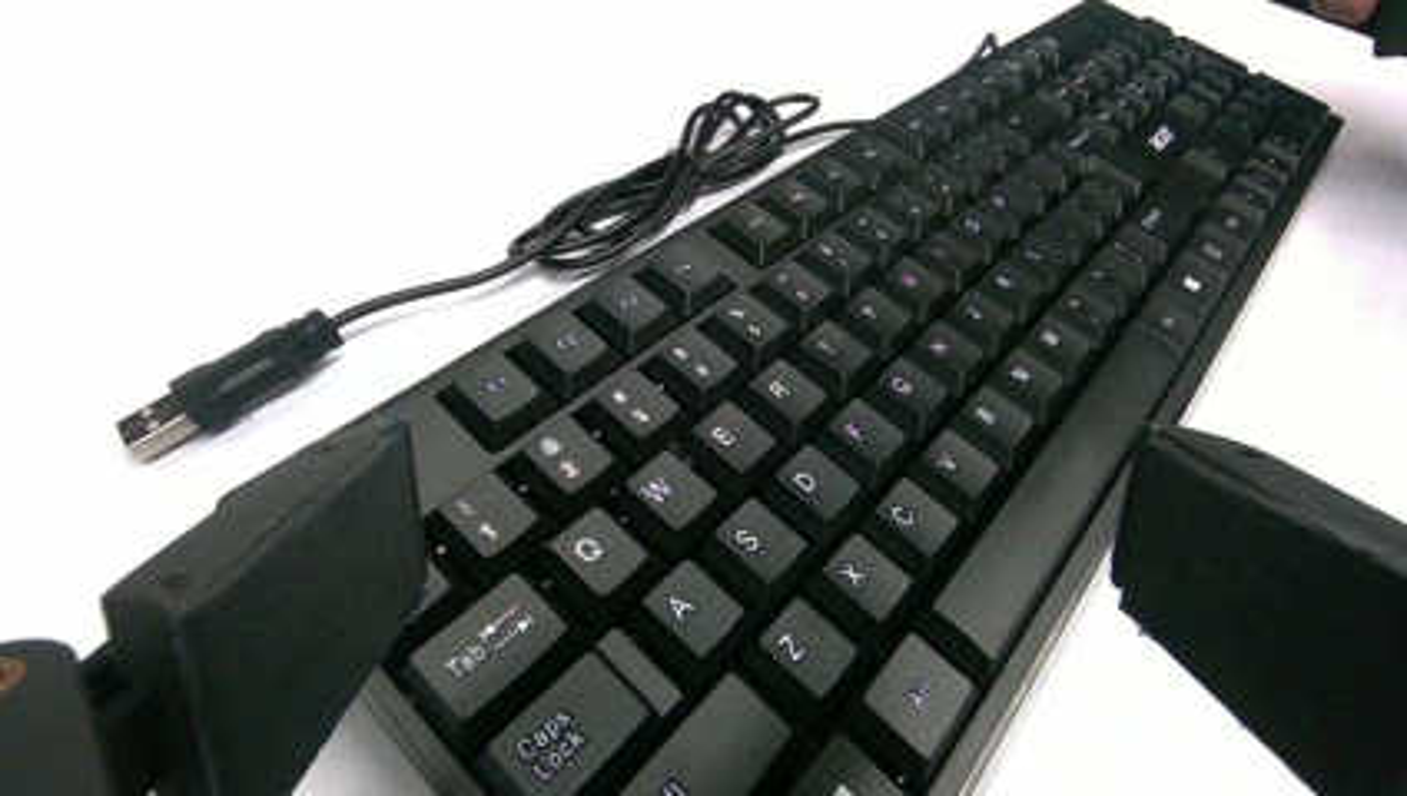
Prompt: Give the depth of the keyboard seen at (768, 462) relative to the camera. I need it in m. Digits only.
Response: 0.152

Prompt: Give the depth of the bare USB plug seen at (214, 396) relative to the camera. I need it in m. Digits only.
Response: 0.152

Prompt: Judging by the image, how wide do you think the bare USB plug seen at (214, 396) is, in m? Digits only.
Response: 0.012

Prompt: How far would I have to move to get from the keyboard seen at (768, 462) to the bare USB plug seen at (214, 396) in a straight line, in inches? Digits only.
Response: 4.7

